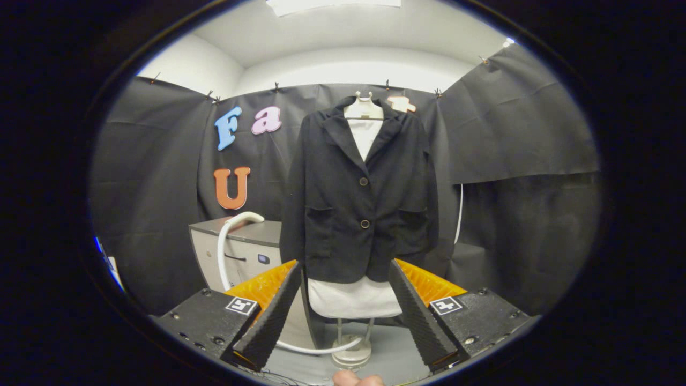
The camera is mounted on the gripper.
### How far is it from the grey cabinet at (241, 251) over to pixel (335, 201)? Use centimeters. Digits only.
36.8

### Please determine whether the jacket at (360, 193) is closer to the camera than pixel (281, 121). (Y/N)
Y.

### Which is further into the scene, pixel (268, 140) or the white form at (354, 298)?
pixel (268, 140)

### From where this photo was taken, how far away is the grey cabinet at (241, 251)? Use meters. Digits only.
0.460

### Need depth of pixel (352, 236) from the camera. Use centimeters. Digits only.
45.1

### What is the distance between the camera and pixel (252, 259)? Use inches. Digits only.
18.2

